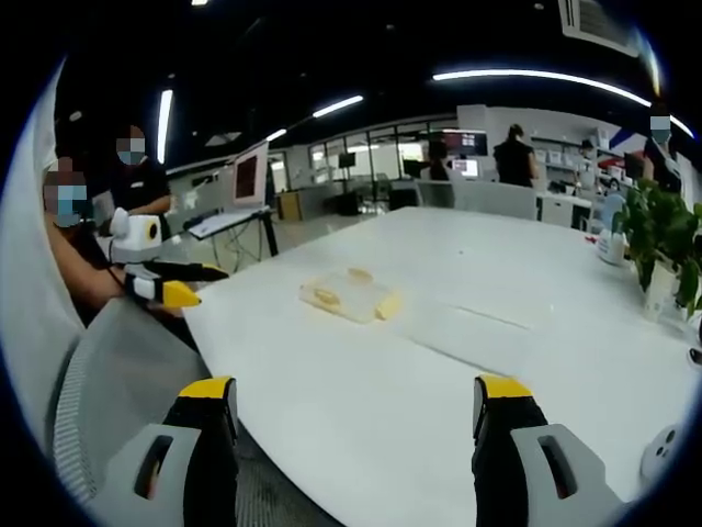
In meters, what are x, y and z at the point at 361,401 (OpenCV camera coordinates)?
(0.008, 0.142, 0.224)

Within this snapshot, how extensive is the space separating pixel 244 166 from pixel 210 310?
63.6cm

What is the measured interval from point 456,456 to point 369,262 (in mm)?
471

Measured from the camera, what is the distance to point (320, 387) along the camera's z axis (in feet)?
0.814

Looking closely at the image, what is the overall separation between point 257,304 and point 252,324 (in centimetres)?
7.3

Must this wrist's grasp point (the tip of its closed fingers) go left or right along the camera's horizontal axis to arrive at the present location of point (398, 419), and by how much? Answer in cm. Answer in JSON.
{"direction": "right", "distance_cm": 3.3}

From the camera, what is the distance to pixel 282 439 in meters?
0.181

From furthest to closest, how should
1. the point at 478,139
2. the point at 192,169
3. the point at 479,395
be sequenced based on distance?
the point at 192,169 > the point at 478,139 > the point at 479,395

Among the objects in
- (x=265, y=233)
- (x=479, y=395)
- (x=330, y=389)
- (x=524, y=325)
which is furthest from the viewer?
(x=265, y=233)

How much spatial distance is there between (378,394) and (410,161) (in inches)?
204.04

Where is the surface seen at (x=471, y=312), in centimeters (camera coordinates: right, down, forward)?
(18.9, 6.7, 33.8)

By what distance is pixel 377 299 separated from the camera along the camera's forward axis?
1.332 feet

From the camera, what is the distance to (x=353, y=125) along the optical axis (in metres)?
5.245

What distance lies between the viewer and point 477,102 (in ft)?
12.825

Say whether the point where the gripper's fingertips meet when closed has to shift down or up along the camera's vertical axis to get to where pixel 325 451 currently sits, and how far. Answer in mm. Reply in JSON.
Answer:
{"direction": "down", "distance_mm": 115}

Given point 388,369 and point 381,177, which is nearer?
point 388,369

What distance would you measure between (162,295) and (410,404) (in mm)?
306

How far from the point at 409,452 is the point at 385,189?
557.2 centimetres

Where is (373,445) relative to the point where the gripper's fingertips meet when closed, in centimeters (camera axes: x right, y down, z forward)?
(0.7, 10.8, 4.5)

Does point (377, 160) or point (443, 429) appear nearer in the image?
point (443, 429)

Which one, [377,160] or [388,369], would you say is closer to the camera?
[388,369]

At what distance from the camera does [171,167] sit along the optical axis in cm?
422.0

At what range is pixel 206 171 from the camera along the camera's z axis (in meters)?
4.613

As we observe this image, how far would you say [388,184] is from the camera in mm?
5130

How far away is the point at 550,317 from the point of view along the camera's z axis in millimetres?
275

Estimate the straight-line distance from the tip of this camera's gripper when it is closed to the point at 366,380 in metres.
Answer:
0.143

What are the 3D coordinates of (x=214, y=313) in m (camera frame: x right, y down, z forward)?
(-0.297, 0.091, 0.425)
